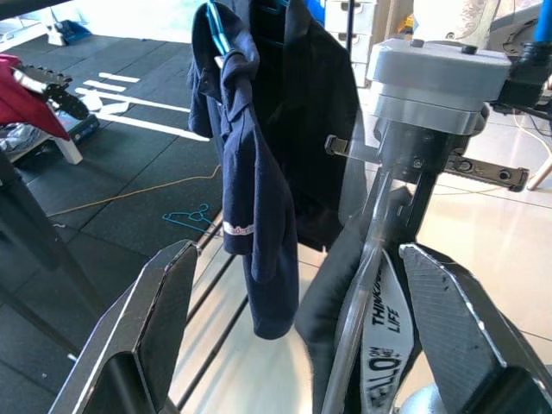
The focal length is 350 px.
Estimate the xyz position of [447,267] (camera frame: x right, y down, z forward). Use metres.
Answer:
(0.043, 0.016, 0.087)

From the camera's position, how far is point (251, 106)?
1.658 feet

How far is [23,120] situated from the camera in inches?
46.04

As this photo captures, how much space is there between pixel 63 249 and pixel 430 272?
1.128ft

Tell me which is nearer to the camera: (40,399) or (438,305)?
(438,305)

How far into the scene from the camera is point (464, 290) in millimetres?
80

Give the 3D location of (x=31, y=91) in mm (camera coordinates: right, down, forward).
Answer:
(-842, -389, 1196)

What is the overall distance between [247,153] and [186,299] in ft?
1.406

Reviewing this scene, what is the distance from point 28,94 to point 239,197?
107.5cm

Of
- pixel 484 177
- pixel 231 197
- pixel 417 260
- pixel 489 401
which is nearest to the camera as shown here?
pixel 489 401

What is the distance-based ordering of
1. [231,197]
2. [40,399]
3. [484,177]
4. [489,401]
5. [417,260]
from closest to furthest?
[489,401] < [417,260] < [484,177] < [231,197] < [40,399]

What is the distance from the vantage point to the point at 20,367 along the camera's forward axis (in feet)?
3.114

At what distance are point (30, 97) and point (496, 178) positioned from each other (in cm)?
143.1

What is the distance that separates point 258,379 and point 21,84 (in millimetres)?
1219

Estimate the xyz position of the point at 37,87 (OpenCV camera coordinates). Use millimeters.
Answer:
(-814, -400, 1184)

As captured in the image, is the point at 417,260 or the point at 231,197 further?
the point at 231,197

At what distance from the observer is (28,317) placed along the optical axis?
652mm

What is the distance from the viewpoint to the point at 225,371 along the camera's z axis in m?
0.919

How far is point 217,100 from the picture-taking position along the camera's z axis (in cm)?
60.5

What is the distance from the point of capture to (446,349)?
0.082m

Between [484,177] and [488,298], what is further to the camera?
[484,177]

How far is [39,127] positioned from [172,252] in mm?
1390

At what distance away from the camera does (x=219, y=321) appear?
3.324 ft
